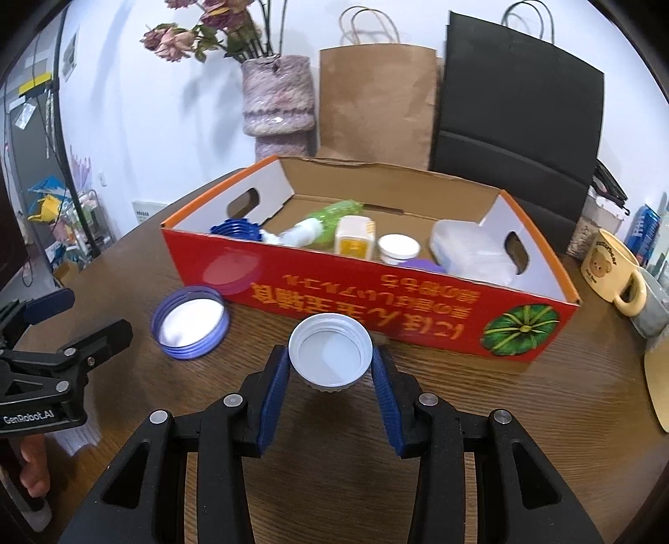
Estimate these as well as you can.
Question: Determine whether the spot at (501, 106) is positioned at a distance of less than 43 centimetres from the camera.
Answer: Yes

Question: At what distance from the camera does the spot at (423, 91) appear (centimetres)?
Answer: 28.6 centimetres

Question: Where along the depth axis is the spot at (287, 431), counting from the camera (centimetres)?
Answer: 13.1 centimetres

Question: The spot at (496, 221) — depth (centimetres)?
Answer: 26.6 centimetres

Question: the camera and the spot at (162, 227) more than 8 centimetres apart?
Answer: Yes

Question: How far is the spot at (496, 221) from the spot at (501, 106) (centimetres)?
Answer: 16.3 centimetres

